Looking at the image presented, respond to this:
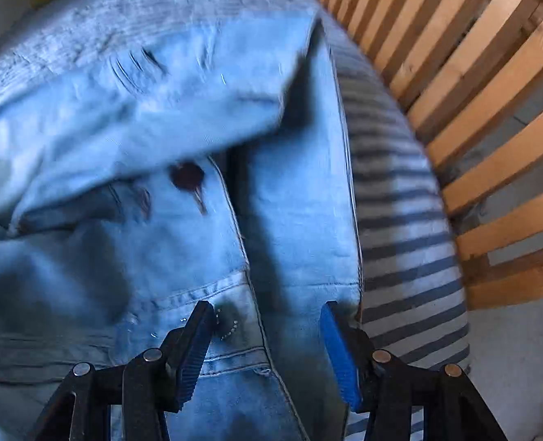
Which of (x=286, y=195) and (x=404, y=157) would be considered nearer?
(x=286, y=195)

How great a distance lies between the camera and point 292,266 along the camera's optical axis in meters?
0.139

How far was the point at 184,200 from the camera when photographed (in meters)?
0.145

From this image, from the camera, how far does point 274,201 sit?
0.154m

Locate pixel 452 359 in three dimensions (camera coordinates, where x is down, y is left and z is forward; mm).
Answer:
(108, -149, 141)

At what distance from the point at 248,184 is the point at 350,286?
89 mm

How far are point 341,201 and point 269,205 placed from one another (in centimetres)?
4.4

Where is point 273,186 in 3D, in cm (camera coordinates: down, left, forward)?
(-2.1, -0.1, 15.6)

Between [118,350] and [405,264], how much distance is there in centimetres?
20.2

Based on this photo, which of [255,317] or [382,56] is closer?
[255,317]

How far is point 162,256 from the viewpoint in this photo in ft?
0.452

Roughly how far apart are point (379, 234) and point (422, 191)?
0.070m

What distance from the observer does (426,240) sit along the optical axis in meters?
0.174

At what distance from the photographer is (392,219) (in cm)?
17.7

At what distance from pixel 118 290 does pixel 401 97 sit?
1.177 feet

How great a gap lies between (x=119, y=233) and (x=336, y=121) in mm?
152

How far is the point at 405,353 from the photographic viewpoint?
14.1cm

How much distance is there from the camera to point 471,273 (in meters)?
0.196

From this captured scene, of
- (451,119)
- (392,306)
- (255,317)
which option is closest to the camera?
(255,317)

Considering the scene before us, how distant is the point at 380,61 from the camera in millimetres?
285

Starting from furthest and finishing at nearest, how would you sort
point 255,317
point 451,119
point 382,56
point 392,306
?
point 382,56 > point 451,119 > point 392,306 > point 255,317

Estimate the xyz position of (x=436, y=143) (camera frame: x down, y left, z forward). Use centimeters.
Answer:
(-9.1, -18.6, 23.1)

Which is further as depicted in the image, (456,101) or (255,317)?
(456,101)
